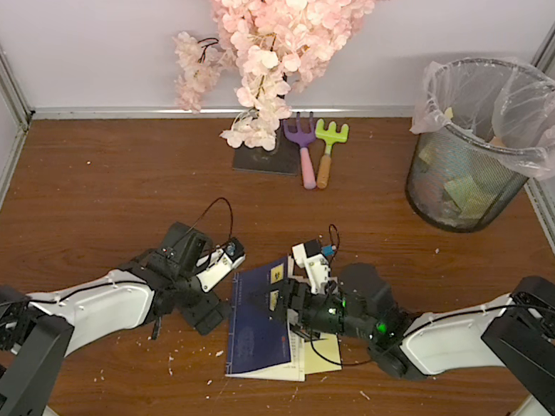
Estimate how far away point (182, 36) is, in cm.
103.4
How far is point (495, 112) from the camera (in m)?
0.974
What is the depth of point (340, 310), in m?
0.761
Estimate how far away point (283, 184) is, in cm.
110.2
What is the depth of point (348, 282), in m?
0.713
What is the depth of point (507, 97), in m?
0.957
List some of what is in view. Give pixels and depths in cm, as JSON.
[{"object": "green rake wooden handle", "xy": [330, 134], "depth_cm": 118.4}, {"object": "clear plastic bin liner", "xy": [509, 111], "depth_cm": 95.7}, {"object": "purple fork pink handle", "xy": [301, 137], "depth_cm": 118.4}, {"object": "black mesh trash bin", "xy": [484, 129], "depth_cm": 103.3}]
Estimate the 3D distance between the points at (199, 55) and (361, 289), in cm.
55.0
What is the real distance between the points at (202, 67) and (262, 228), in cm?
34.8
